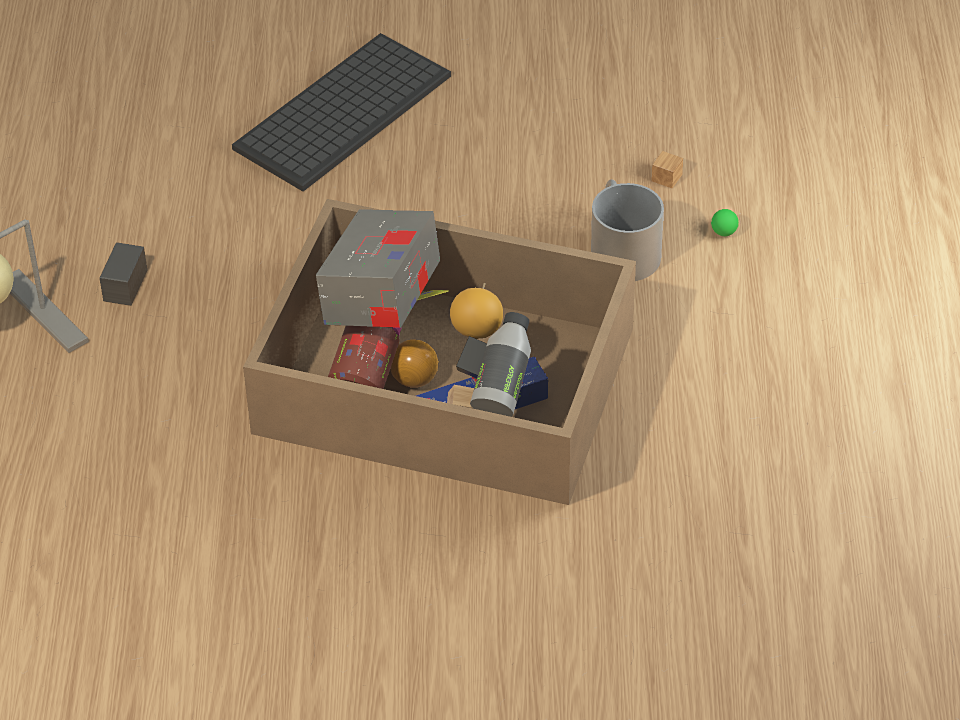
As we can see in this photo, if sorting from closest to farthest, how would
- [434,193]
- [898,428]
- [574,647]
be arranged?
[574,647] < [898,428] < [434,193]

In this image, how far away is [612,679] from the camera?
2875 millimetres

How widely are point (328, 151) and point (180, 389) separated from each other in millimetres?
446

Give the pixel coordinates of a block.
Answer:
(460, 396)

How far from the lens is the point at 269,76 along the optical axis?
11.757 feet

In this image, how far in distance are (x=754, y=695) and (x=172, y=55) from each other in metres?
1.324

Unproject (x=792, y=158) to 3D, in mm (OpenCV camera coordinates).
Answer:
(418, -270, 3455)

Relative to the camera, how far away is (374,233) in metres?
3.130

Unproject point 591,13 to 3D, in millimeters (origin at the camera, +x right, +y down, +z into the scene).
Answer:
(158, -492, 3668)

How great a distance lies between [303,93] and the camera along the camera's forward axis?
11.604 ft

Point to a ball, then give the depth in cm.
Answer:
(724, 222), 332.9 cm

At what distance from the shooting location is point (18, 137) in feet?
11.494

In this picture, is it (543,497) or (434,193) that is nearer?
(543,497)

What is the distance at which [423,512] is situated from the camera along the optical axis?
3043 mm

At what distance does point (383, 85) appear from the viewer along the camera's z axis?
354.2 centimetres

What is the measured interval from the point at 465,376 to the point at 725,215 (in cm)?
41.9

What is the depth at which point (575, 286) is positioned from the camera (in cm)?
320.1

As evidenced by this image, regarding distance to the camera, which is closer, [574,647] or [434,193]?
[574,647]

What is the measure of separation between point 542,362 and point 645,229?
21.5 centimetres
